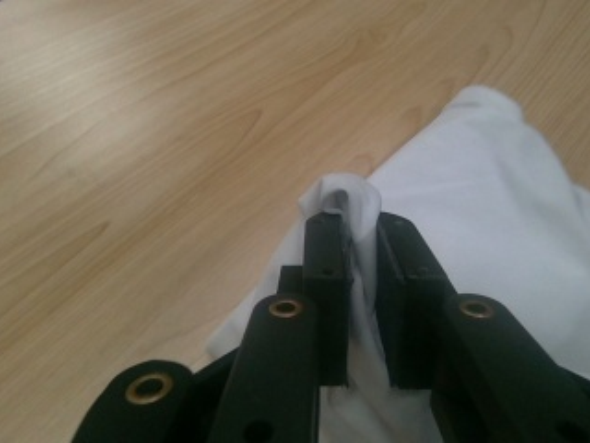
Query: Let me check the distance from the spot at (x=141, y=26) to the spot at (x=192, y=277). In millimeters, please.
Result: about 179 mm
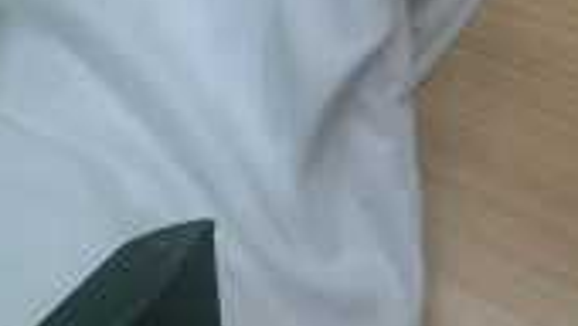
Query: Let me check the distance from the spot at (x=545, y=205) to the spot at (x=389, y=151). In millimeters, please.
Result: about 41 mm
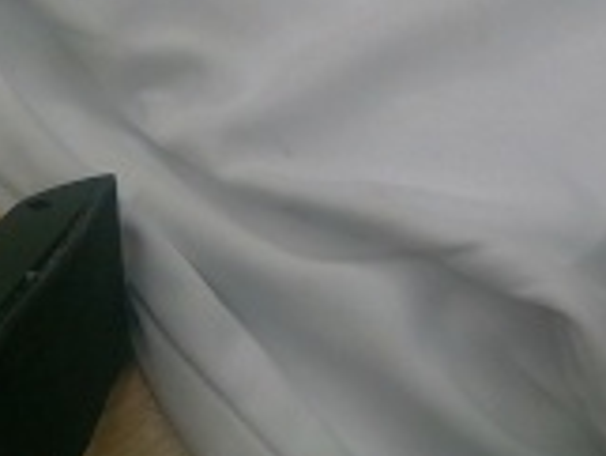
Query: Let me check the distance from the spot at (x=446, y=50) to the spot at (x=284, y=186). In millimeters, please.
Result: about 31 mm
